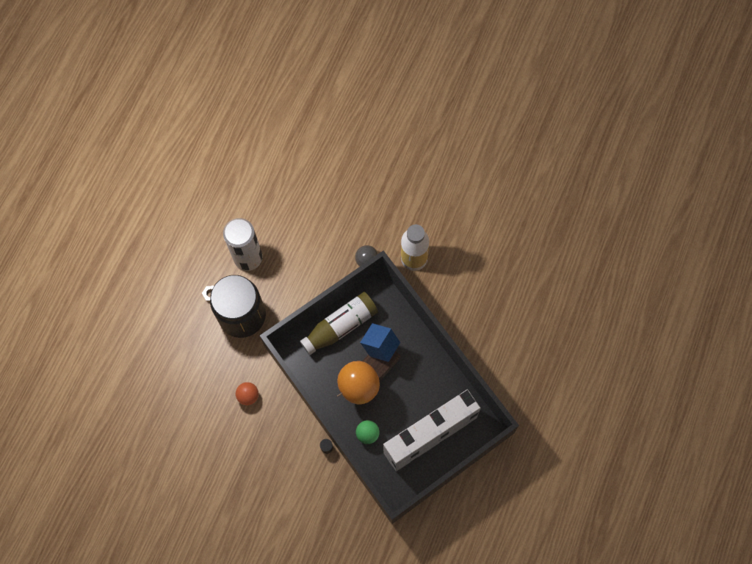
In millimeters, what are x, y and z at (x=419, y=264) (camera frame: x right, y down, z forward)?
(77, -32, 1935)

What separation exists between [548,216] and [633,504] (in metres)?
0.53

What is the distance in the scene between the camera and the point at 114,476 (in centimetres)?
186.0

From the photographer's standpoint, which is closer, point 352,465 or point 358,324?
point 352,465

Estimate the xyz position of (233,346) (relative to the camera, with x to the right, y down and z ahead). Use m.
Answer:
(-0.252, 0.115, 1.927)

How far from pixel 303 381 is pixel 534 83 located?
2.362 ft

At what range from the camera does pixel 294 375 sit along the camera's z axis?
183.3 cm

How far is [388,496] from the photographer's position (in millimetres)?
1840

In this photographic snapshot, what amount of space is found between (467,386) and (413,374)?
0.10 meters

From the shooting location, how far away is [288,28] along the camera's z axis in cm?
212.4

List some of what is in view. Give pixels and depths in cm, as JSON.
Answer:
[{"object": "bottle", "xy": [414, 248], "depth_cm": 187.0}, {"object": "ball", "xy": [365, 254], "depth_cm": 193.2}]

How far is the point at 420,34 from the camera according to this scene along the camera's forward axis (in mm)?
2115

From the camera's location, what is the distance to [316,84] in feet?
6.84

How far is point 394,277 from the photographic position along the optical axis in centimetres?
191.3

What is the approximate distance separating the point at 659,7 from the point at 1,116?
1282 mm

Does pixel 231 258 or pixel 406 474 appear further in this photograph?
pixel 231 258

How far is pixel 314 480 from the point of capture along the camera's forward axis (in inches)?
72.95
